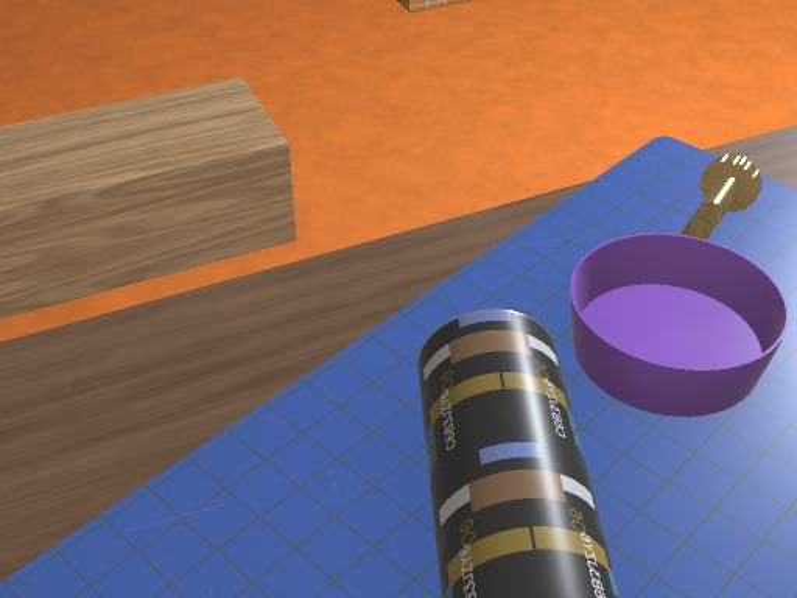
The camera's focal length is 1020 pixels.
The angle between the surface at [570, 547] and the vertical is 68°.
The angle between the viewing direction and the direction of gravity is 50°.
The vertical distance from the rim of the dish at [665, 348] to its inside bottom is 2.5 centimetres.
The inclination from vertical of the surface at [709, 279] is 9°.
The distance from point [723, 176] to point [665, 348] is 12.0 centimetres.
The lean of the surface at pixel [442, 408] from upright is 37°.
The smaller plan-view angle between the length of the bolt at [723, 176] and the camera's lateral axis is 58°.
